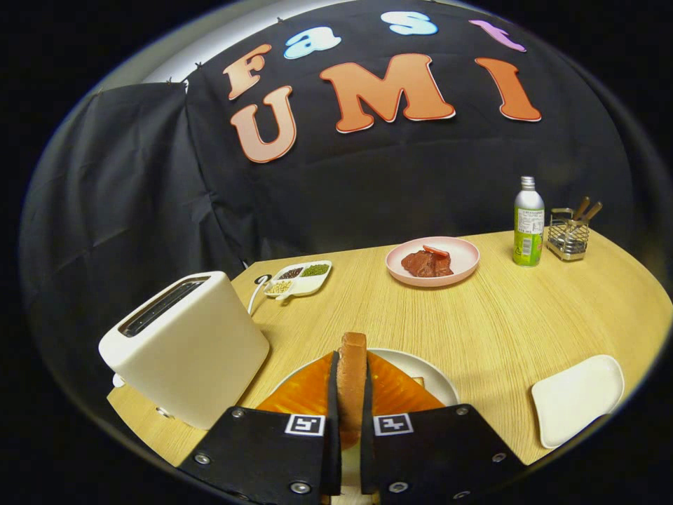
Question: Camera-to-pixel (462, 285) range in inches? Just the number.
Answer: 14.7

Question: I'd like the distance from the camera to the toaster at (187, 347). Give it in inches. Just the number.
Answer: 7.0

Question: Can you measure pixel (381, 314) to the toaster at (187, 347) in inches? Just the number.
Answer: 11.6

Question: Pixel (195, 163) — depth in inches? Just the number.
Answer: 31.9

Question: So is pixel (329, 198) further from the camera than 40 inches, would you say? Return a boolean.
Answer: False

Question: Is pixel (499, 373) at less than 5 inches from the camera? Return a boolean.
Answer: False

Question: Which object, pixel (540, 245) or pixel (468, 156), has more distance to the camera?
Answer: pixel (468, 156)

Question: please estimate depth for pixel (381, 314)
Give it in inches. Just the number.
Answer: 14.3

